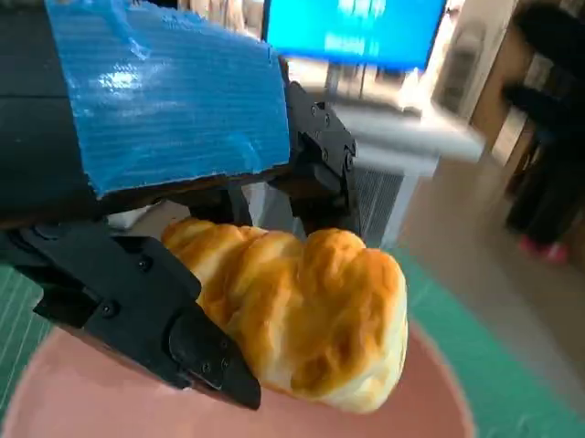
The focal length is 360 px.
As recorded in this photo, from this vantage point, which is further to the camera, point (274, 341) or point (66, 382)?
point (66, 382)

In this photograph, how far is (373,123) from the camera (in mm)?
1026

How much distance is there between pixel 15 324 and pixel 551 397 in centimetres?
44.7

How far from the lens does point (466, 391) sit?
0.966 ft

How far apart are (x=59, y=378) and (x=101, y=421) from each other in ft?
0.11

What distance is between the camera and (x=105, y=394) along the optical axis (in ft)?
0.62

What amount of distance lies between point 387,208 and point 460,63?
373.3cm

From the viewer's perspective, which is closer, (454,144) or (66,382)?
(66,382)

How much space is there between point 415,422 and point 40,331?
277 mm

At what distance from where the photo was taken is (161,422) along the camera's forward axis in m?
0.21

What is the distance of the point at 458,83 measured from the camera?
4136 mm

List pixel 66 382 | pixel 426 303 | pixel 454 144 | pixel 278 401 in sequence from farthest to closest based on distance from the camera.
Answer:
1. pixel 454 144
2. pixel 426 303
3. pixel 278 401
4. pixel 66 382

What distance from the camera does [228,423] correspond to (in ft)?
0.75

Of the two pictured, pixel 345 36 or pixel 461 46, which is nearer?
pixel 345 36

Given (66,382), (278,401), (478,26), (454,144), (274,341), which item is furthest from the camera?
(478,26)

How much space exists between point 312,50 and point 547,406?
1025 millimetres

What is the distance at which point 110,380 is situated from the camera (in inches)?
7.59

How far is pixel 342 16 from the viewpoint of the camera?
1.04 m

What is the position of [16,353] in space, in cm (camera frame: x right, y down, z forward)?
(-19.8, 9.6, 25.6)

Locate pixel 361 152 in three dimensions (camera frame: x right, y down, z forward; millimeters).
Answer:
(207, -203, 1060)

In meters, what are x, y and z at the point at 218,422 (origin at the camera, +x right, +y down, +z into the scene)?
(-0.046, 0.129, 0.228)

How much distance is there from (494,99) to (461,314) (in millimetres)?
4008

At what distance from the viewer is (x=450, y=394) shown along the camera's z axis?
0.617 ft
